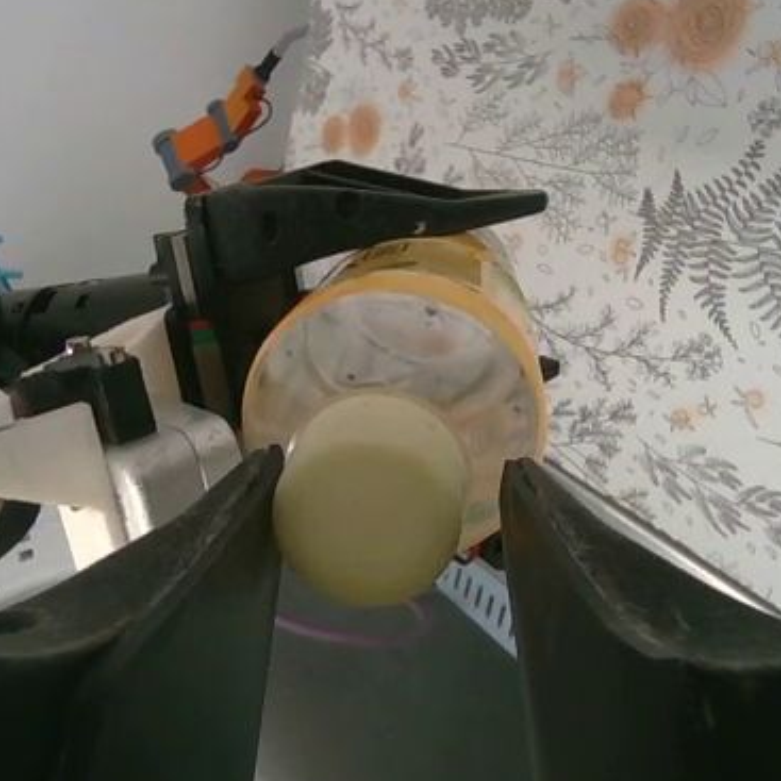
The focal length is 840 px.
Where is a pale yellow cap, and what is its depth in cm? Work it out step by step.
Position in the image: (371, 490)
Opposite edges: (354, 603), (386, 393)
Size in pixels = √((386 − 354)² + (603 − 393)²) = 212 px
Actual size ≈ 3.4 cm
Distance from the camera = focal length × actual size / size in pixels = 840 × 3.4 / 212 = 13.5 cm
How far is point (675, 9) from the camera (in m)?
0.42
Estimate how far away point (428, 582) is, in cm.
13.2
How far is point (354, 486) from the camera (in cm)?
13.0
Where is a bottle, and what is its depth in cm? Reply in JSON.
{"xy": [409, 305], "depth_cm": 16.1}
